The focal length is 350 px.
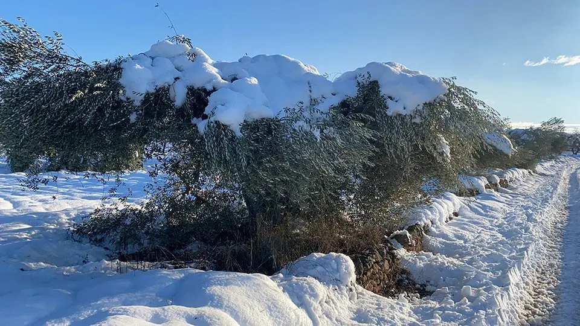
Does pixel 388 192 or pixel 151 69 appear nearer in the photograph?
pixel 151 69

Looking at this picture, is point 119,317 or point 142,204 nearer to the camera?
point 119,317

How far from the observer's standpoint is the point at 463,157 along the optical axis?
6.36 m

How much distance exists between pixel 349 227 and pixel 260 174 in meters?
2.67

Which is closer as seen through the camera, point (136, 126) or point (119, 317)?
point (119, 317)

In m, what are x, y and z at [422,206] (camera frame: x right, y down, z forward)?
(3.04, 1.01, 7.99)

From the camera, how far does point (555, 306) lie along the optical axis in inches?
210

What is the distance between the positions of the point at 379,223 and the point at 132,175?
434 inches

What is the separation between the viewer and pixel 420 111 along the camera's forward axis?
5297 mm

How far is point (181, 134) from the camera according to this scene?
180 inches

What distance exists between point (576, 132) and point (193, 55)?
82.6 meters

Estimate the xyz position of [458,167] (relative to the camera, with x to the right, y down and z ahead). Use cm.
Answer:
(310, 8, 637)

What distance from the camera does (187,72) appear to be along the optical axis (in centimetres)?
486

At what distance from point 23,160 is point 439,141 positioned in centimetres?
627

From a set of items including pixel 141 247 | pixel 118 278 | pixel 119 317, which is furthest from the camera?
pixel 141 247

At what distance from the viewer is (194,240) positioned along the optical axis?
6180 millimetres

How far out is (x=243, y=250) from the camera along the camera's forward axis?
209 inches

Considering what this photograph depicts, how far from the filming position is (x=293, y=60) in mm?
5848

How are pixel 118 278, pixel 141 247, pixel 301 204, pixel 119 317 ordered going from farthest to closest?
pixel 141 247
pixel 301 204
pixel 118 278
pixel 119 317

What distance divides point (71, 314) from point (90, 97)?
8.34 ft

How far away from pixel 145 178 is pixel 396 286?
10.9 m

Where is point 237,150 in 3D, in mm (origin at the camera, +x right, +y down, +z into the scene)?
(-622, -146, 4086)

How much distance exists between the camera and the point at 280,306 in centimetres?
372
